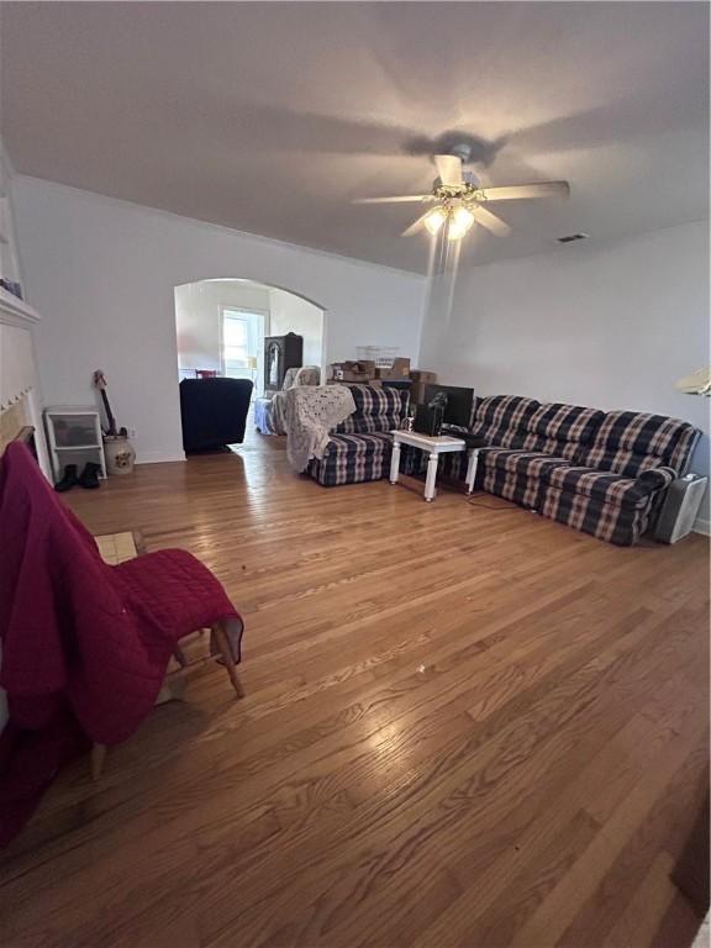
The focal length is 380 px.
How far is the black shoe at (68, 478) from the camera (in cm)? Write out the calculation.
Edges: (75, 464), (59, 493)
Physical size across the line of sight ≈ 29.9 cm
Size in the image = √((75 − 59)² + (493 − 464)²) = 33 px
Depth = focal length × physical size / size in the image = 380 × 29.9 / 33 = 344.3 cm
